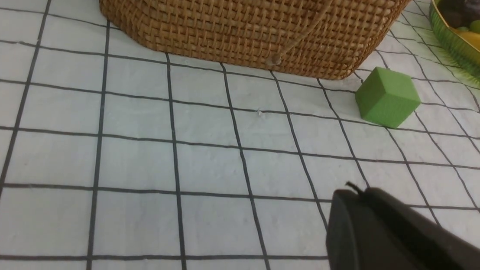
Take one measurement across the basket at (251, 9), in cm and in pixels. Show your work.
Actual size ≈ 23.9 cm
Edge pixels: (107, 19), (396, 19)
Size in the image = 396 - 107 = 289 px
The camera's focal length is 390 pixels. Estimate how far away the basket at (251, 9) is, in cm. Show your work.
Distance from the camera = focal length * actual size / size in the image = 390 * 23.9 / 289 = 32.3 cm
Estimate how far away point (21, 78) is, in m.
0.26
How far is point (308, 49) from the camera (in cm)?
33.4
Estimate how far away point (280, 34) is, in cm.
31.7
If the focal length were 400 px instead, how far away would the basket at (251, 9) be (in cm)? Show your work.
Distance from the camera = focal length * actual size / size in the image = 400 * 23.9 / 289 = 33.1 cm
